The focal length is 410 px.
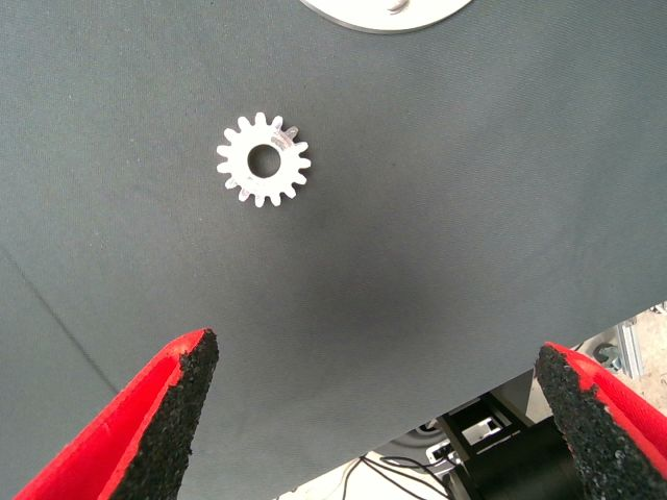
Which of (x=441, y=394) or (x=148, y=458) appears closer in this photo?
(x=148, y=458)

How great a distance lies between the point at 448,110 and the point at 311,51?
0.247 ft

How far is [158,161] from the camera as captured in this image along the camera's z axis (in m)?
0.196

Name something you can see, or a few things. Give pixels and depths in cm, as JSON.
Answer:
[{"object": "small toothed metal gear", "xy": [263, 159], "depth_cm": 19.0}]

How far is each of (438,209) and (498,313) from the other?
76 mm

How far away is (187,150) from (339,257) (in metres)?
0.094

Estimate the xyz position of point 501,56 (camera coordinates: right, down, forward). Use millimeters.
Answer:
(83, -101, 206)

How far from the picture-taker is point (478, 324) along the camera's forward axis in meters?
0.244

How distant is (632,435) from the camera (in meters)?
0.068

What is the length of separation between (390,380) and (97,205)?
186 millimetres

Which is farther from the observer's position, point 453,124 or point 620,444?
point 453,124

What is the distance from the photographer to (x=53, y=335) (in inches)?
8.28

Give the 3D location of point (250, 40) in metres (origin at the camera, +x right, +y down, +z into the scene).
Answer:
(-0.042, -0.100, 0.187)

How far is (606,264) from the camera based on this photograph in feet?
0.805

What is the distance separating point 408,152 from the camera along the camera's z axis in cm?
21.2

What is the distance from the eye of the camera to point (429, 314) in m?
0.237

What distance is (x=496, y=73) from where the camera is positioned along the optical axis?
0.208m

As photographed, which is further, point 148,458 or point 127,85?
point 127,85
